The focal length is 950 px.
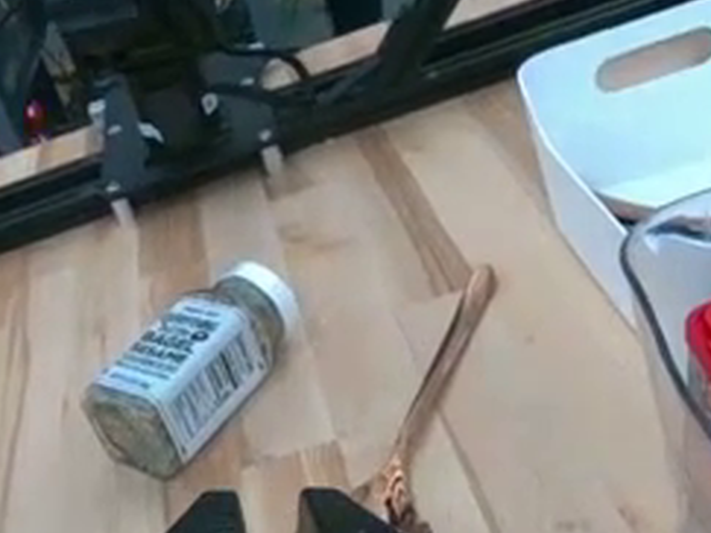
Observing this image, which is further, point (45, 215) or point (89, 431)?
point (45, 215)

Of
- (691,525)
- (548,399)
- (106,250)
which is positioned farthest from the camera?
(106,250)

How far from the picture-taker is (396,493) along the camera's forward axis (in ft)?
1.213

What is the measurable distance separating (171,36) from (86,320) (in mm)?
192

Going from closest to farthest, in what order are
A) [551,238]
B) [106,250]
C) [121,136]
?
[551,238] → [106,250] → [121,136]

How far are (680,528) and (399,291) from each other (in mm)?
197

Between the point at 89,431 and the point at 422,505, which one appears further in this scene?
the point at 89,431

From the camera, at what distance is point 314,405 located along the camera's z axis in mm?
432

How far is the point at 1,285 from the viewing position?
2.000 ft

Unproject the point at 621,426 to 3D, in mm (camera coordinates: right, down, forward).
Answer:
(100, 62, 380)

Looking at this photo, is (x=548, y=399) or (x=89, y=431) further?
(x=89, y=431)

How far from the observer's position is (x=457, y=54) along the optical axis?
0.692m

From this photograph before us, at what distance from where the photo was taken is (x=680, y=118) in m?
0.500

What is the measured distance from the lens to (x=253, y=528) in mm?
375

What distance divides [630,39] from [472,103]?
0.172m

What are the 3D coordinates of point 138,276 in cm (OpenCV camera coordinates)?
(-13.3, 0.6, 57.3)

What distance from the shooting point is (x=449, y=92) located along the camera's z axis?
667 mm

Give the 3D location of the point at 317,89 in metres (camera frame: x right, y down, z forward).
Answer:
(-0.030, -0.125, 0.700)

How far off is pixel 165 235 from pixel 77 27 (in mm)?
138

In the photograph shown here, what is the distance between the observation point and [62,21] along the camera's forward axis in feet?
1.858

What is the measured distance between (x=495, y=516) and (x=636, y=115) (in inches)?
9.13

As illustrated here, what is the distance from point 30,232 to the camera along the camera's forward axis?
0.651 metres

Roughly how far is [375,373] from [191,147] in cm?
27.6
